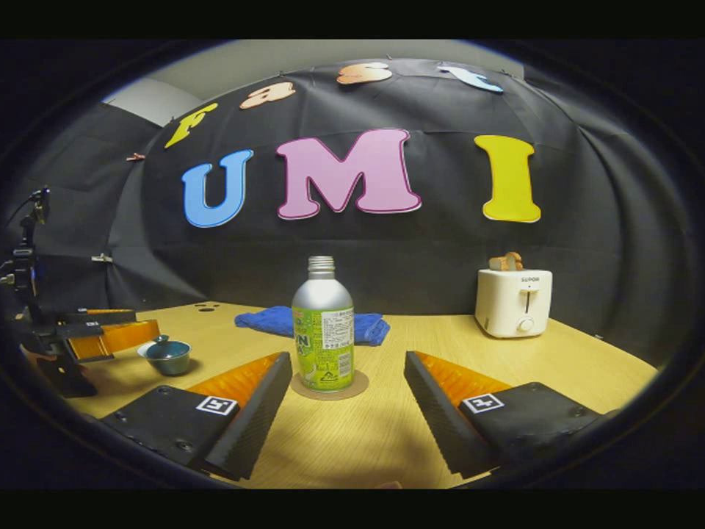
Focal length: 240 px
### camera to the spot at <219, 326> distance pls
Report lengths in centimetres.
52.1 cm.

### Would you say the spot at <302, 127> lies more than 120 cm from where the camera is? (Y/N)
N.

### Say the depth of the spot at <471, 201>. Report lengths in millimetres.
513 mm.

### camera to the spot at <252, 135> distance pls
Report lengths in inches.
22.6 in.

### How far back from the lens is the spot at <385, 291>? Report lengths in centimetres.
60.7 cm.

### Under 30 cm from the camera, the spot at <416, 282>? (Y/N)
N.

